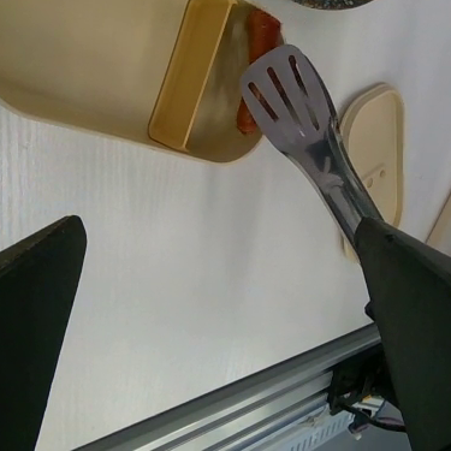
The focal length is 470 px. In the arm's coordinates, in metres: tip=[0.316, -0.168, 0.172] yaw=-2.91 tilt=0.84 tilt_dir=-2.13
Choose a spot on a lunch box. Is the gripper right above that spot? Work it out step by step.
Lunch box: at (59, 6)
Spot straight below the gripper: (51, 129)
Error right in the picture ≈ 0.010 m
Error up in the picture ≈ 0.067 m
Picture right, in the arm's axes = (cos(yaw), sin(yaw)) = (cos(-2.91), sin(-2.91)) = (-0.973, -0.230)
Picture up, in the arm's axes = (-sin(yaw), cos(yaw)) = (0.230, -0.973)
Move = error right × picture right + error up × picture up = 0.010 × (-0.973, -0.230) + 0.067 × (0.230, -0.973) = (0.006, -0.067) m
New position = tip + move = (0.316, -0.168) + (0.006, -0.067) = (0.322, -0.235) m
Length of the move = √(0.006² + (-0.067)²) = 0.067 m
Lined up (within 0.02 m)? 0.067 ≥ 0.02, so no
